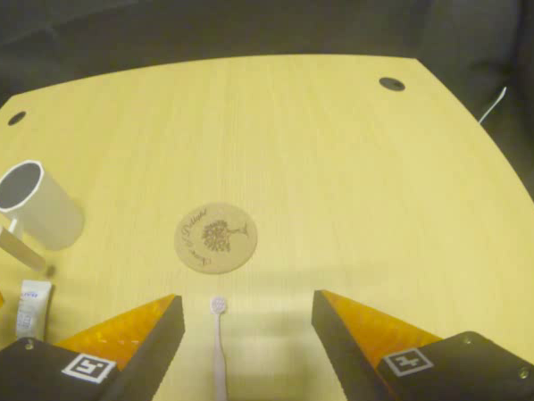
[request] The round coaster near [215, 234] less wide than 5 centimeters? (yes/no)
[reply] No.
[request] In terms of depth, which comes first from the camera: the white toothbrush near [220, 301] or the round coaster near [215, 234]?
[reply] The white toothbrush.
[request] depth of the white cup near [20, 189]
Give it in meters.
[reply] Around 0.283 meters.
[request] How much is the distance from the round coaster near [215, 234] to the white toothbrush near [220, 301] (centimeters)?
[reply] Around 8.7 centimeters.
